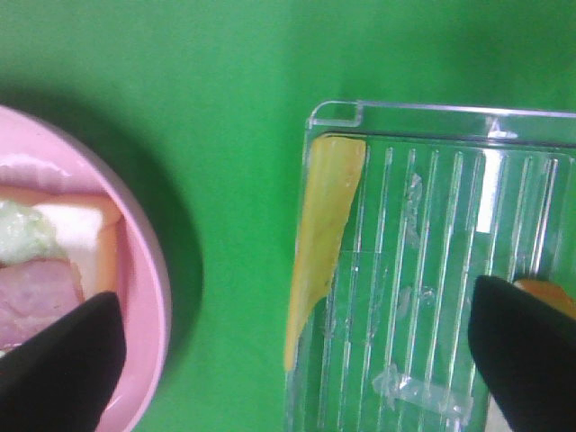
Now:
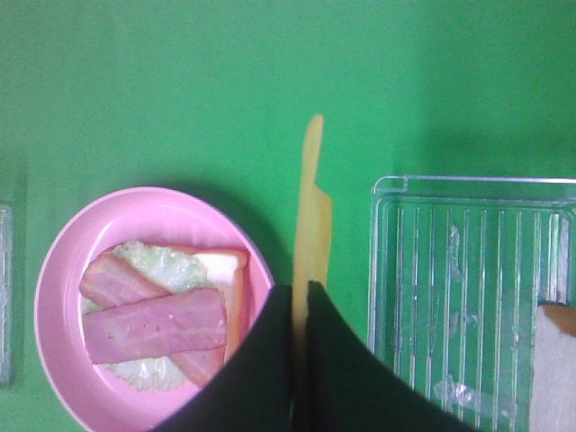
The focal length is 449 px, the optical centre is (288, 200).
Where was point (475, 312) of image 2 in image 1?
[433, 287]
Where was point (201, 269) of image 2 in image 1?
[45, 229]
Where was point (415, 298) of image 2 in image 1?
[356, 269]
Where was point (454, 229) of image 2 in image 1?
[415, 177]
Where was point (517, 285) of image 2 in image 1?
[490, 253]
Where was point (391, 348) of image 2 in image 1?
[320, 333]
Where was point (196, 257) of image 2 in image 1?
[38, 210]
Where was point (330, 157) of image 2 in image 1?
[246, 63]
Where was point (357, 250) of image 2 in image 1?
[282, 203]
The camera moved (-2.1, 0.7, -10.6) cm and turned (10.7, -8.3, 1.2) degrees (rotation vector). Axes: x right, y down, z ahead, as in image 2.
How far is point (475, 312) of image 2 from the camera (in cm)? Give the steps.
In image 1: (433, 287)
Lens distortion: small
With the camera's turn undone = (433, 287) rotated by (-10.7, 8.3, -1.2) degrees = (523, 383)
Parallax in y = 383 - 312 = 71 px
Pixels from centre = 383 - 200 = 183 px
Depth = (focal length * move down - pixels from centre * move ahead) / parallax = (449 * 0.7 - 183 * (-10.6)) / 71 = (314.3 - (-1939.8)) / 71 = 2254.1 / 71 = 31.7 cm
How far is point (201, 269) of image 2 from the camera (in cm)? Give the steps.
In image 1: (45, 229)
Lens distortion: small
With the camera's turn undone = (45, 229) rotated by (-10.7, 8.3, -1.2) degrees = (119, 315)
Parallax in x = 119 - 201 = -82 px
Pixels from centre = 119 - 288 = -169 px
Depth = (focal length * move right - pixels from centre * move ahead) / parallax = (449 * (-2.1) - (-169) * (-10.6)) / (-82) = (-942.9 - 1791.4) / (-82) = -2734.3 / (-82) = 33.3 cm
